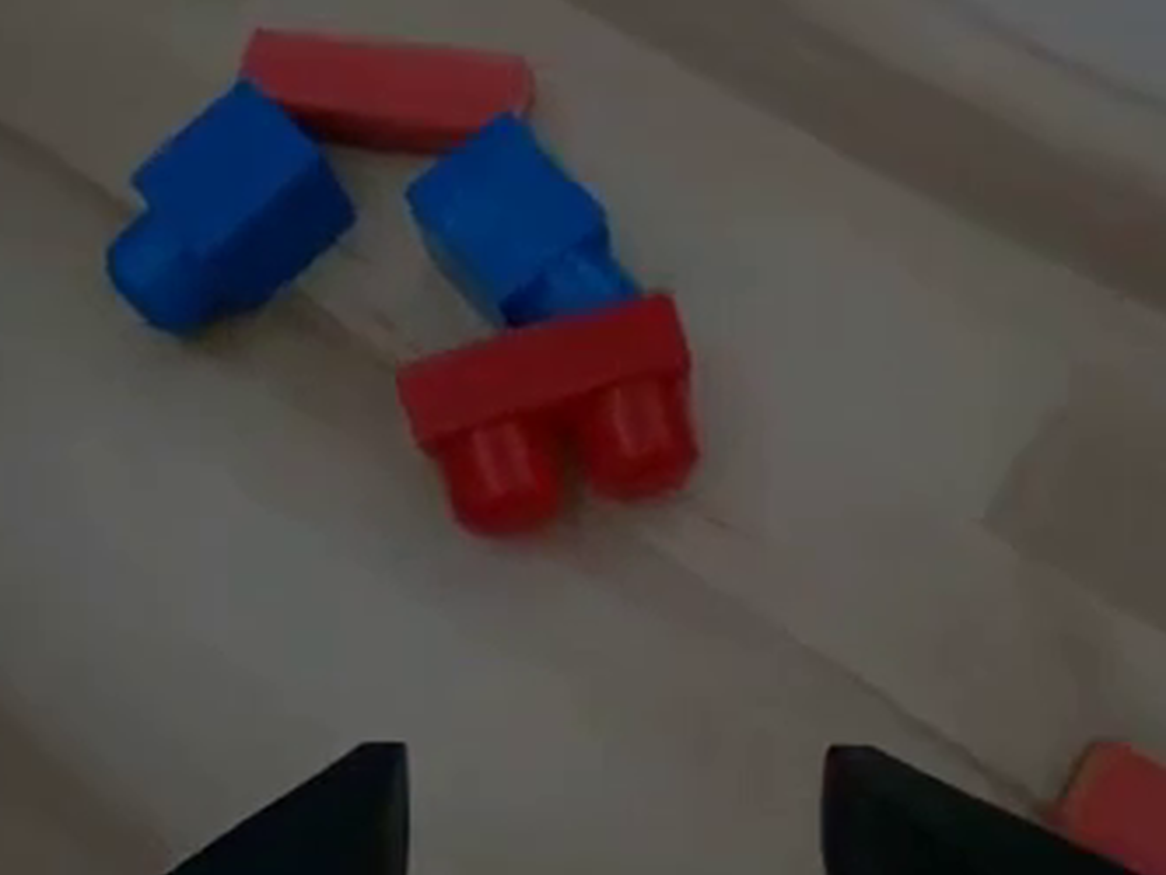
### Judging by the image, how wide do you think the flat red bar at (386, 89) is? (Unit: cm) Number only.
2.7

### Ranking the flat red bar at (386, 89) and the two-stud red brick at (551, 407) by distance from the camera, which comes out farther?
flat red bar

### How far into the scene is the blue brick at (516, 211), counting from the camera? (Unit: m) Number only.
0.260

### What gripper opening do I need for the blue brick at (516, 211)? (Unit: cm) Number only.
3.7

